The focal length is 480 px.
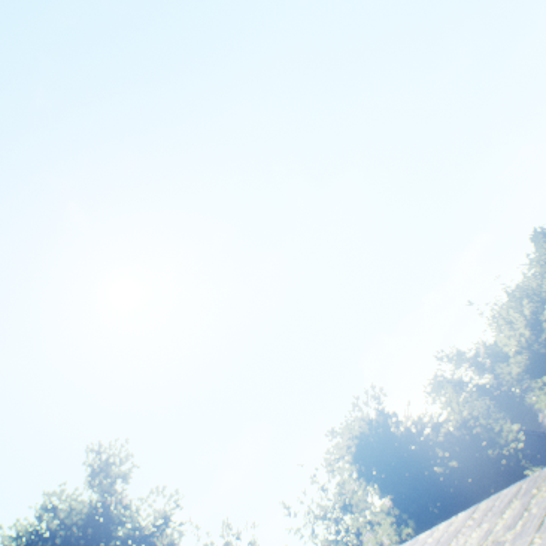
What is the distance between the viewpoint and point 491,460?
13743 mm

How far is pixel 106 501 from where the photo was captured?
143 ft

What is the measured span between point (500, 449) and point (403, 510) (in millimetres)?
3356

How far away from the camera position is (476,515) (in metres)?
5.85

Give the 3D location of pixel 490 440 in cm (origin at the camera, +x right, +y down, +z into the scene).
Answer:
(658, 508, 1406)

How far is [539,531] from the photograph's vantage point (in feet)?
13.2

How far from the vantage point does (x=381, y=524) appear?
1379cm

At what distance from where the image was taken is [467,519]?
5955 mm

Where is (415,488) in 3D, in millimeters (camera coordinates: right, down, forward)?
(4230, 6361, 13810)

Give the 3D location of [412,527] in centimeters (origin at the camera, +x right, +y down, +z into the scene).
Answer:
(376, 680, 1252)

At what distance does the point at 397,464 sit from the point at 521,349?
5.37m

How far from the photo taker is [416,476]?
46.5 feet

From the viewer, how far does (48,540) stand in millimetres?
46694

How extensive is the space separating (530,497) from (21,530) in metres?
51.9

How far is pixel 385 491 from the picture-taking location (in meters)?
13.9
